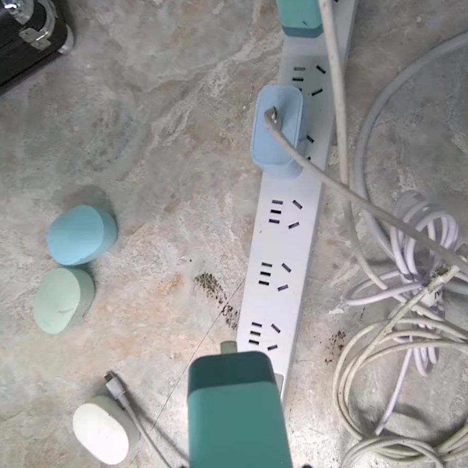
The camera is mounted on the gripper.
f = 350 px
Q: What does the white earbud case at <102, 428> measure across?
A: 5.8cm.
Q: Find the true width of the green earbud case at <62, 300>.
A: 4.5cm.
Q: From the camera, how far is the light blue adapter at <267, 151>?
A: 21.3cm.
Q: Do you know how wide the blue earbud case at <81, 234> is?
A: 6.3cm.
Q: Which is the more faraway one, the teal charger at <238, 437> or the white power strip at <273, 264>?
A: The white power strip.
